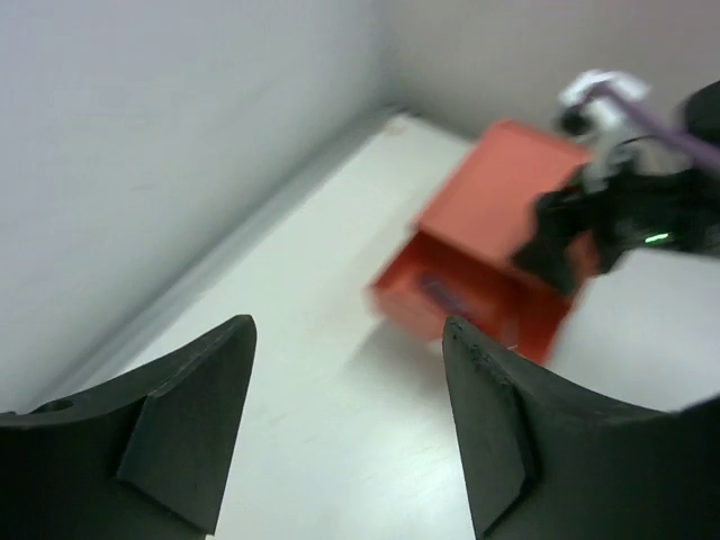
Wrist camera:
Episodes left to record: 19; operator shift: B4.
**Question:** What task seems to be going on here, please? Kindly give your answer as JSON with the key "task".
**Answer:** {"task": "handling an orange-red box with a robot arm, perhaps opening or closing it"}

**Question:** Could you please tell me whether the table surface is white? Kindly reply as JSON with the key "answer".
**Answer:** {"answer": "yes"}

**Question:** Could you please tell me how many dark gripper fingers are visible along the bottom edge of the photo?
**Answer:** There are two dark gripper fingers along the bottom edge.

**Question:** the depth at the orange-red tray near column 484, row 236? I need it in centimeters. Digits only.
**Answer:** 47.2

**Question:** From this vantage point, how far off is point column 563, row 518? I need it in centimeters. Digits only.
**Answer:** 6.5

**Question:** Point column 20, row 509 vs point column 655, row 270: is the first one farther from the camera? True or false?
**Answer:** False.

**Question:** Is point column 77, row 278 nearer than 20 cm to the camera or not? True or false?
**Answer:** False.

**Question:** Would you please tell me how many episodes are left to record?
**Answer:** There are 19 episodes left to record.

